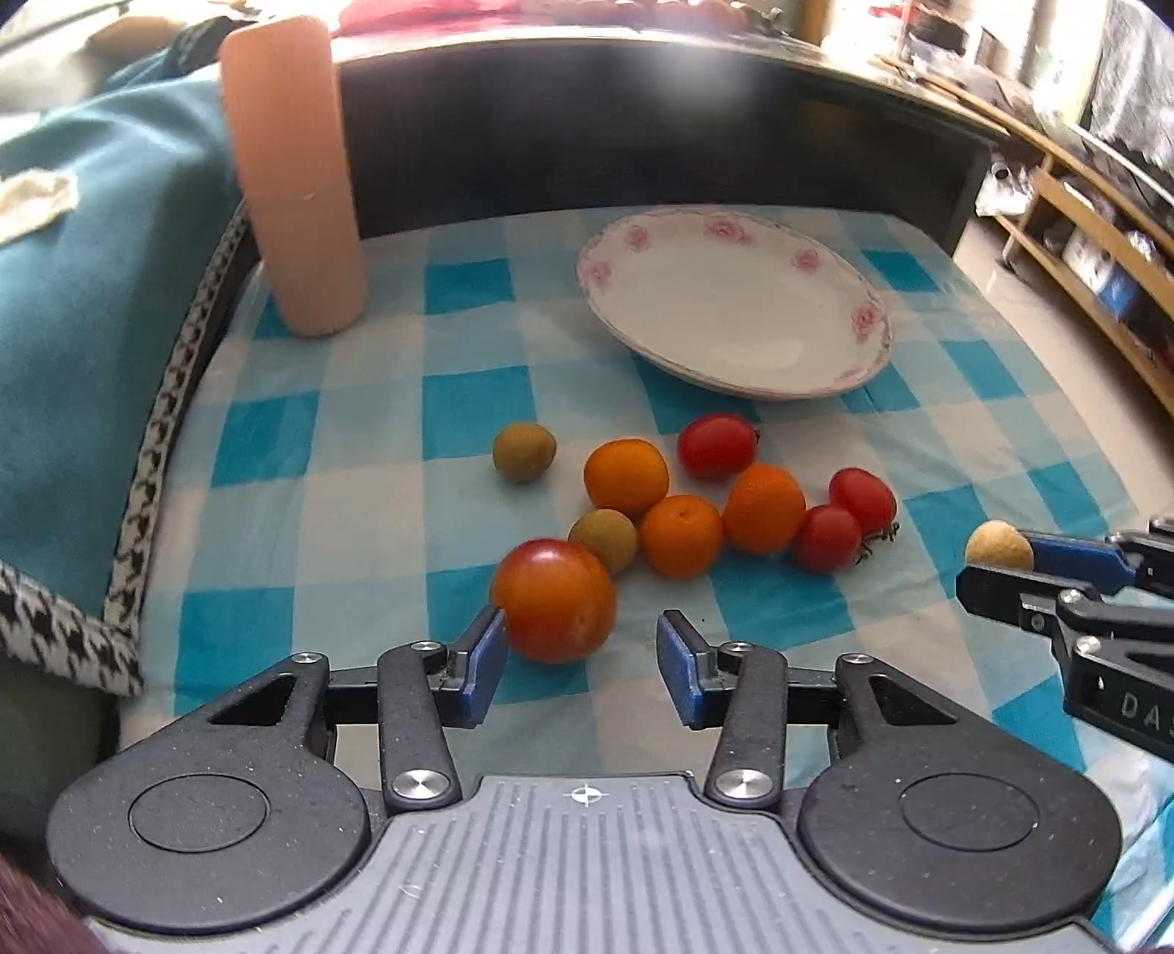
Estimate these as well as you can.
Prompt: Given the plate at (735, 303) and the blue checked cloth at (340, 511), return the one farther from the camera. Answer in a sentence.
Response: Out of the plate at (735, 303) and the blue checked cloth at (340, 511), the one further from the camera is the plate.

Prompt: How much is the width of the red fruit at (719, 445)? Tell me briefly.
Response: For the red fruit at (719, 445), the width is 3.6cm.

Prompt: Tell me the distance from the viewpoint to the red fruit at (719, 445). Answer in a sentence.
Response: The camera is separated from the red fruit at (719, 445) by 23.1cm.

